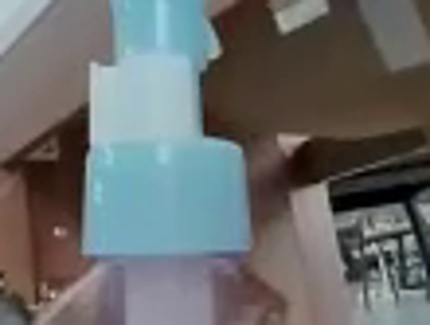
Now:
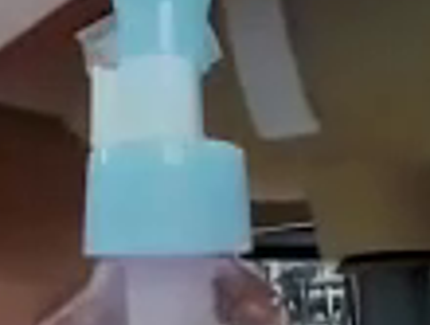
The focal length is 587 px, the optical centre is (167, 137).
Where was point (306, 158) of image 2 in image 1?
[427, 82]
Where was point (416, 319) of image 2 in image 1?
out of view
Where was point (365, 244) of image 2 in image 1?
out of view
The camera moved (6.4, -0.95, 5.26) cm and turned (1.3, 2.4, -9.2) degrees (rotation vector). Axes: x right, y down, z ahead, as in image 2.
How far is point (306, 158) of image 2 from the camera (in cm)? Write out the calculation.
Same point in image 1: (427, 82)
Lens distortion: too large to triangulate
Depth ≈ 24.1 cm
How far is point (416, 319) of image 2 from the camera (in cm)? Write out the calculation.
Same point in image 1: out of view, so can't triangulate
Depth ≈ 24.0 cm
